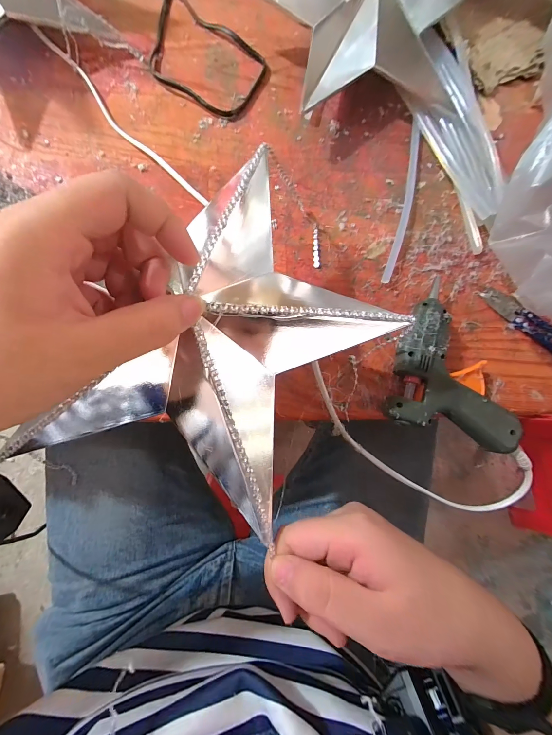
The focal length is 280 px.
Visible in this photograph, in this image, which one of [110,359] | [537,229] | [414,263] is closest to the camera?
[110,359]

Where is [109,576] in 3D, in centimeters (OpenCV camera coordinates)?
(-18.0, 22.6, 30.8)

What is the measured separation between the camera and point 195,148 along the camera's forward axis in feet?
0.950

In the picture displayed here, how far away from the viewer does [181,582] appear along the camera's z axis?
32.8 cm

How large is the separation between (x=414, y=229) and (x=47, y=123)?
38.1cm

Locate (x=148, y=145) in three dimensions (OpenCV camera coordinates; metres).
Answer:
(-0.127, -0.222, 0.284)

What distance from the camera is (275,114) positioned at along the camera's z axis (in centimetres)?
30.1

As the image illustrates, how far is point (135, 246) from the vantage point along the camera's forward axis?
139 mm

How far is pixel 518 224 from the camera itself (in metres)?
0.232

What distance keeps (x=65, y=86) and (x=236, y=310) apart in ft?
1.155

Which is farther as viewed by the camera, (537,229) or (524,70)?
(524,70)

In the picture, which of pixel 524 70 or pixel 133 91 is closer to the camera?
pixel 133 91

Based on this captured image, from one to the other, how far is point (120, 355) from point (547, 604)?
1429 mm

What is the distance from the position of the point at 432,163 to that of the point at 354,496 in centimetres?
38.1

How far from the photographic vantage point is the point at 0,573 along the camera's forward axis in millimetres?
876

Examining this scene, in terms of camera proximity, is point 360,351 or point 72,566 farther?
point 72,566

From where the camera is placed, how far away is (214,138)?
0.293m

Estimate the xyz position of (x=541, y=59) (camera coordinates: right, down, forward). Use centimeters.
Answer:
(29.9, -34.9, 32.1)

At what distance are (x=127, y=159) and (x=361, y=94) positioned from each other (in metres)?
0.256

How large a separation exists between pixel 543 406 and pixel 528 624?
1189mm

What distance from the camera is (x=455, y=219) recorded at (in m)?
0.290

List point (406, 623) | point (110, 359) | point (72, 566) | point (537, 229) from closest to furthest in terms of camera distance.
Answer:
point (110, 359) < point (406, 623) < point (537, 229) < point (72, 566)

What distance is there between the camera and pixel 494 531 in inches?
34.75
